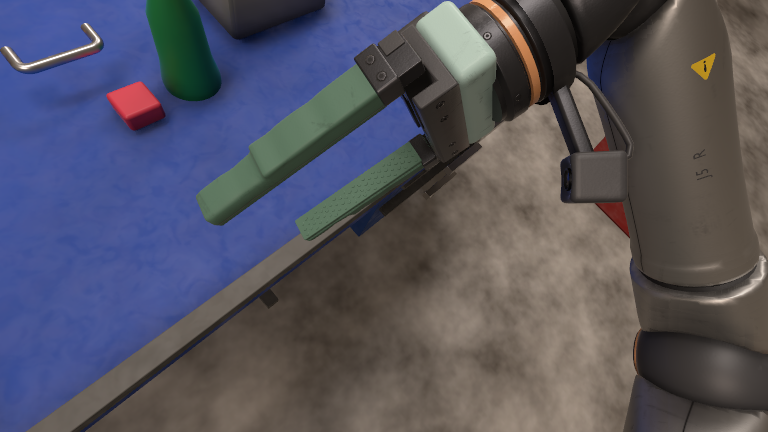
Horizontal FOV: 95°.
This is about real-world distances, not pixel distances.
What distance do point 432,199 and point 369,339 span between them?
71.1 centimetres

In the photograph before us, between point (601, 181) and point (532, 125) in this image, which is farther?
point (532, 125)

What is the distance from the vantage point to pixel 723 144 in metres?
0.18

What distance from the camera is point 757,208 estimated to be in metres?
2.37

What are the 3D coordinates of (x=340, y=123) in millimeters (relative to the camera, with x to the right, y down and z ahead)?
(-18, -39, 149)

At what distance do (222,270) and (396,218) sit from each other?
45.10 inches

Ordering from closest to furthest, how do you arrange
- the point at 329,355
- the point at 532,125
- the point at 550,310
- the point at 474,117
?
1. the point at 474,117
2. the point at 329,355
3. the point at 550,310
4. the point at 532,125

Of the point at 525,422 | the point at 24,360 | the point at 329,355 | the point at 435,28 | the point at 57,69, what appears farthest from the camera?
the point at 525,422

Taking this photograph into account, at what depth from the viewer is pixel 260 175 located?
158 millimetres

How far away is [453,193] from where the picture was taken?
1747mm

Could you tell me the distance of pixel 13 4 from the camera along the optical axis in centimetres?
56.9

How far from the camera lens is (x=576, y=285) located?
1734 millimetres

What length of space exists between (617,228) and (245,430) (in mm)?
2026

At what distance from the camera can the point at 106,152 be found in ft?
1.70

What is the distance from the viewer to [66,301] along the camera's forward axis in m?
0.44

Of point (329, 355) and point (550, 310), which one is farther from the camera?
point (550, 310)

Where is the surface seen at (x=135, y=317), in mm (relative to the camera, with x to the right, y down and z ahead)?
(-318, 130, 451)

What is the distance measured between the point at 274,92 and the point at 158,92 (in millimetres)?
183

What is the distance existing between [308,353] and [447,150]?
1.25m

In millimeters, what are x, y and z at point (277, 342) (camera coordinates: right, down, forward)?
(-387, 460, 1282)

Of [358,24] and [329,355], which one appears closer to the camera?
[358,24]

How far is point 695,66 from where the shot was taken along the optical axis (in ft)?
0.55

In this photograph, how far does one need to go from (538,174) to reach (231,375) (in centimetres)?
174.7
